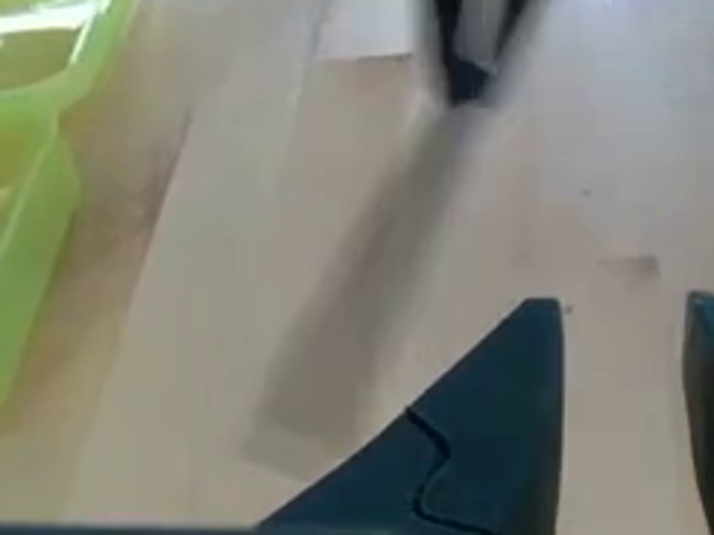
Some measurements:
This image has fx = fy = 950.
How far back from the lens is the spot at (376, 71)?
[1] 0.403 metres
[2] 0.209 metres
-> 1
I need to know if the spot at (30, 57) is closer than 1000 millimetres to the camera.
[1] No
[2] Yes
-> 2
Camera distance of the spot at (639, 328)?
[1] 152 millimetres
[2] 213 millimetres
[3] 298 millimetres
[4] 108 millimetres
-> 3
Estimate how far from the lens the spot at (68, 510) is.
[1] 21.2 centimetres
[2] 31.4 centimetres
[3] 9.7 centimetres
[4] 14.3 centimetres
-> 2
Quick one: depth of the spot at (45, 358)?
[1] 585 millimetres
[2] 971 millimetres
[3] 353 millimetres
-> 3
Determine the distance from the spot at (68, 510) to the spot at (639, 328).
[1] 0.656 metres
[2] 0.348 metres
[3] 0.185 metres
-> 3
